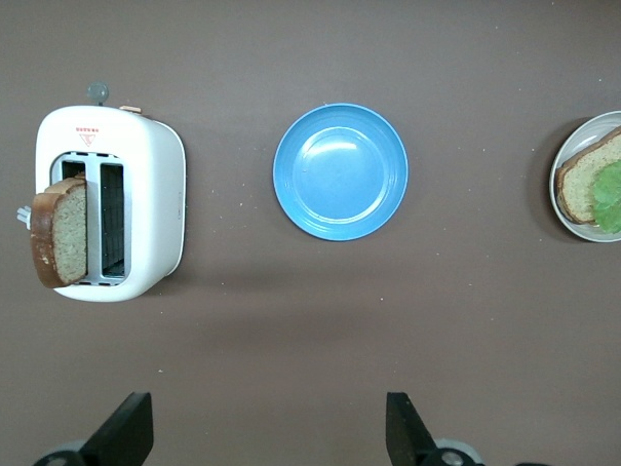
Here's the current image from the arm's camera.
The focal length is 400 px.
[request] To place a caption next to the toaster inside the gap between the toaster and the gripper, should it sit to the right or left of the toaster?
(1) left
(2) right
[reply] 2
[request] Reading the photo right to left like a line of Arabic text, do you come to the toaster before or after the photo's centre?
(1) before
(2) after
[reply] 2
